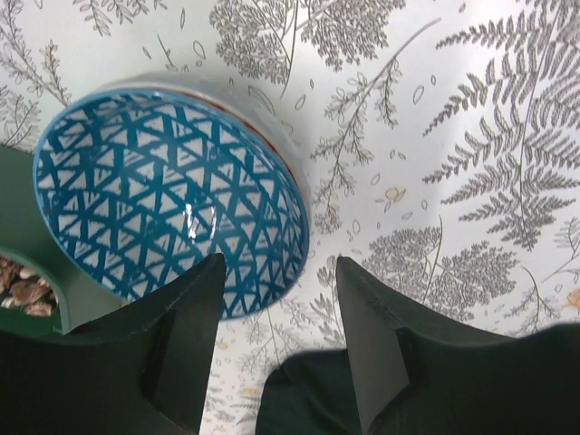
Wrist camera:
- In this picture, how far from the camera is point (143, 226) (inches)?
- Around 7.6 in.
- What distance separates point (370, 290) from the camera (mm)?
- Maybe 103 mm.
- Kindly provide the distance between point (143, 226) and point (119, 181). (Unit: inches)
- About 1.1 in apart.
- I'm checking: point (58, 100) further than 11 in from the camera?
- No
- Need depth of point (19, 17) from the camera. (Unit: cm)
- It's about 17.7 cm away.
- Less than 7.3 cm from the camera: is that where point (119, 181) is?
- No
